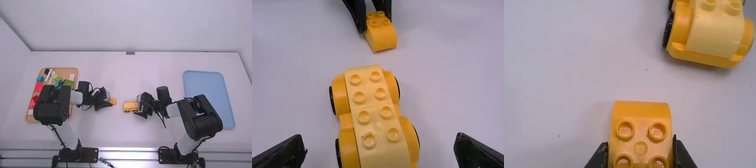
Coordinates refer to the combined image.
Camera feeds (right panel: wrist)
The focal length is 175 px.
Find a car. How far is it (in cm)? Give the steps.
Pixel: (713, 31)
Edge pixels: (670, 14), (753, 28)
Span in pixels = sqrt((753 - 670)**2 + (28 - 14)**2) = 84 px
Actual span ~ 5.7 cm
Distance from the camera = focal length * actual span / span in pixels = 175 * 5.7 / 84 = 11.9 cm
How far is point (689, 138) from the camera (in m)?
0.11
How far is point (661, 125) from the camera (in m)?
0.09
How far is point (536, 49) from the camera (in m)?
0.14
